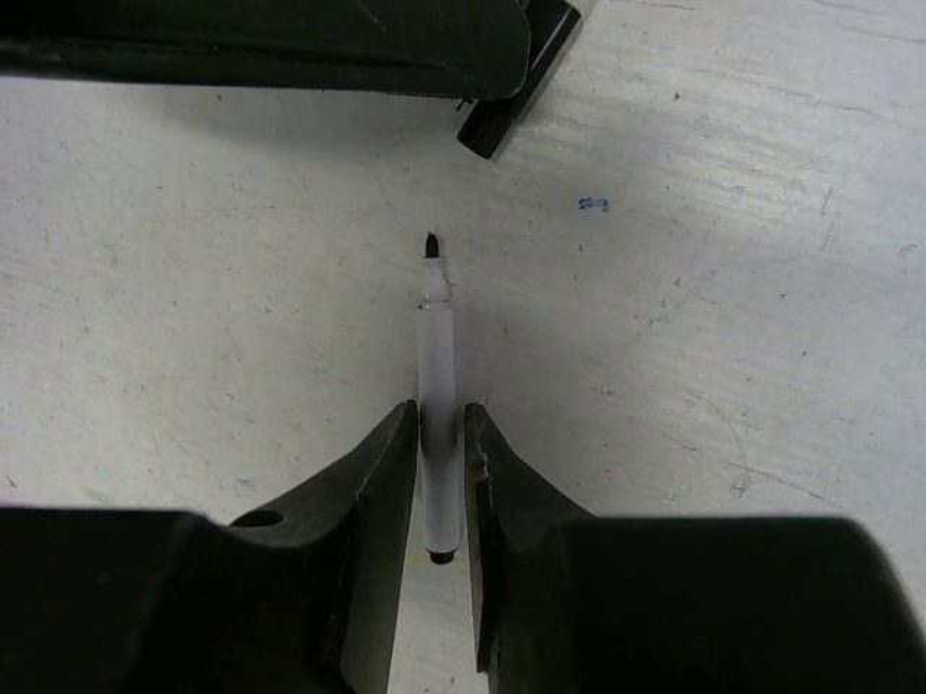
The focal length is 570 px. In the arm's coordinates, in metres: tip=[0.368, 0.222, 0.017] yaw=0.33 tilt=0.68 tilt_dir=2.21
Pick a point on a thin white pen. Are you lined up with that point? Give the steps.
Thin white pen: at (442, 473)
Spot straight below the gripper: (439, 418)
Error right in the image ≈ 0.001 m
Error up in the image ≈ -0.015 m
Image right, in the arm's axes = (cos(yaw), sin(yaw)) = (cos(0.33), sin(0.33)) = (0.946, 0.324)
Image up, in the arm's axes = (-sin(yaw), cos(yaw)) = (-0.324, 0.946)
Move = error right * image right + error up * image up = 0.001 * (0.946, 0.324) + (-0.015) * (-0.324, 0.946) = (0.006, -0.014) m
New position = tip + move = (0.368, 0.222) + (0.006, -0.014) = (0.374, 0.208) m
Distance to move = sqrt(0.006^2 + (-0.014)^2) = 0.015 m
Lined up (within 0.02 m)? 0.015 < 0.02, so yes
